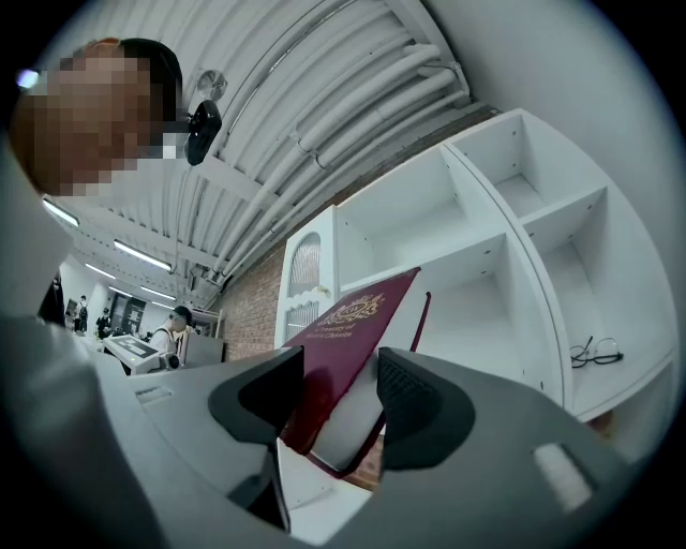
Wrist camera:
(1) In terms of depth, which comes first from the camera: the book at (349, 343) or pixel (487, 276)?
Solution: The book at (349, 343).
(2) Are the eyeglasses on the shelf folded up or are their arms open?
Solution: Arms open
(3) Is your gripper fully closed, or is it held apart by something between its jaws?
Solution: Held partly open
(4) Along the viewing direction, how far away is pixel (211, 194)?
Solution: Roughly 1.428 meters.
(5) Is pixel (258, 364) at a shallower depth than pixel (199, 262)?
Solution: Yep.
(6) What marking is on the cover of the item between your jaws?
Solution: A gold emblem with lettering
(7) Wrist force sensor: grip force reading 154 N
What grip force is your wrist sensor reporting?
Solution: The sensor reports a grip force of 154 N.
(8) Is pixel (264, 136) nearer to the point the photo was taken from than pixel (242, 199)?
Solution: Yep.
